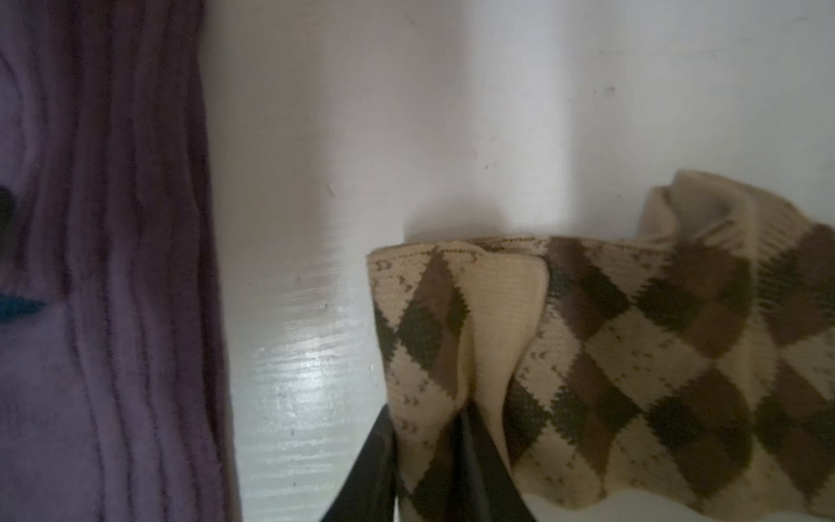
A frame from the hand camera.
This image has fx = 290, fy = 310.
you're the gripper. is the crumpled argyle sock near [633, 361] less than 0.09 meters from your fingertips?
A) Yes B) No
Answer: A)
